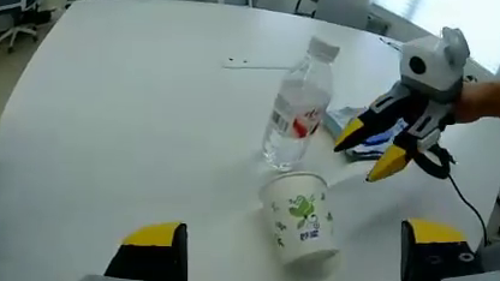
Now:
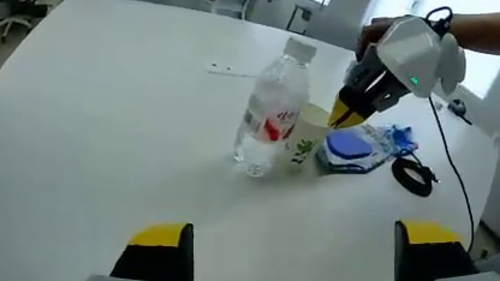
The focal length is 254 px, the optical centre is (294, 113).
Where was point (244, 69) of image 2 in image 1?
[260, 60]
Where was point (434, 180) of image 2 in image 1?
[452, 162]
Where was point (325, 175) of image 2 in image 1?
[349, 164]
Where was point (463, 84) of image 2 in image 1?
[473, 58]
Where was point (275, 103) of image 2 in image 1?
[302, 103]
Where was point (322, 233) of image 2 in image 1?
[350, 222]
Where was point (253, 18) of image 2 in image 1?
[260, 3]
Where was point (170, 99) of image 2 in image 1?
[191, 99]
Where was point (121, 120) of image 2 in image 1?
[147, 127]
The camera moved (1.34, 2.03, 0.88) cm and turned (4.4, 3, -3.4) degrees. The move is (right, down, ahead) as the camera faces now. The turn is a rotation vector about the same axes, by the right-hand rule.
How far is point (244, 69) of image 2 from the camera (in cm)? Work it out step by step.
Match in image 1: (260, 60)
Lens distortion: small
Corrected for the turn = (260, 60) rotated by (-4.4, -3, 3.4) degrees = (250, 77)
Disparity in y = 77 − 69 = 8 px, too small to triangulate
Depth by eye ≈ 61.1 cm
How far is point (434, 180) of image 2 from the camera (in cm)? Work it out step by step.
Match in image 1: (452, 162)
Lens distortion: too large to triangulate
Depth by eye ≈ 48.7 cm
